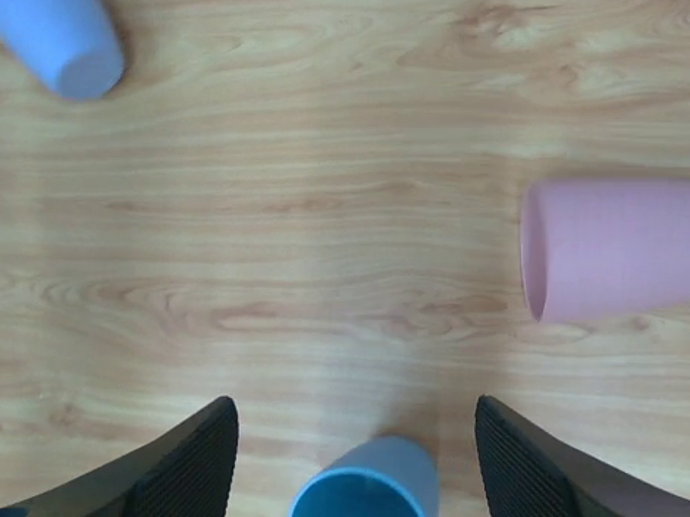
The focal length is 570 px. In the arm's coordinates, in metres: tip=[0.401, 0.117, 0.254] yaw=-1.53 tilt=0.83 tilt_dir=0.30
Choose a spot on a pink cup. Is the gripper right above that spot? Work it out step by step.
Pink cup: pixel (609, 247)
Going straight down, the gripper lands at: (456, 334)
Error right in the image ≈ 0.082 m
Error up in the image ≈ 0.051 m
Image right, in the arm's axes = (cos(yaw), sin(yaw)) = (cos(-1.53), sin(-1.53)) = (0.041, -0.999)
Image up, in the arm's axes = (-sin(yaw), cos(yaw)) = (0.999, 0.041)
Move = error right · image right + error up · image up = 0.082 · (0.041, -0.999) + 0.051 · (0.999, 0.041) = (0.054, -0.080) m
Goal = tip + move = (0.401, 0.117) + (0.054, -0.080) = (0.455, 0.037) m
Distance to move = √(0.054² + (-0.080)²) = 0.097 m
Lined up (within 0.02 m)? 0.097 ≥ 0.02, so no
